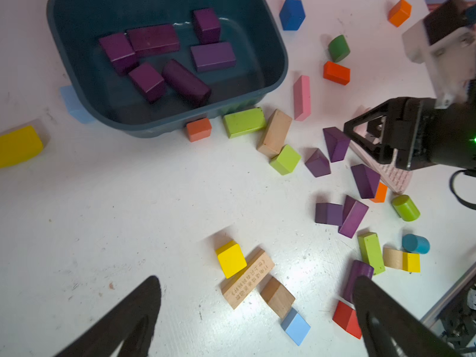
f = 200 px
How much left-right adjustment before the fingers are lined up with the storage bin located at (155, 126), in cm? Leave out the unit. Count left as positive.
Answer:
10.3
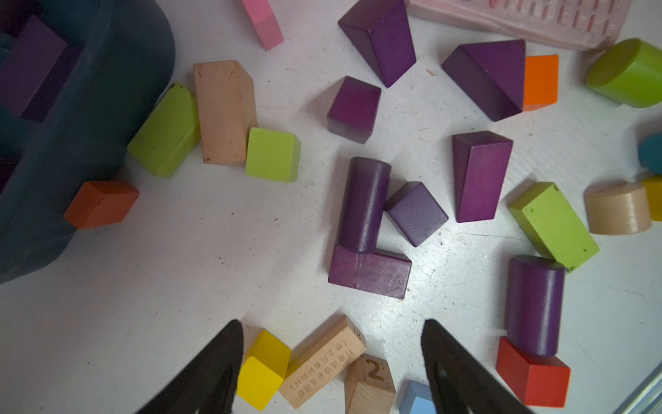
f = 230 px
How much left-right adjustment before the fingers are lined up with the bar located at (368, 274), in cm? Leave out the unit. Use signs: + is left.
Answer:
-2.7
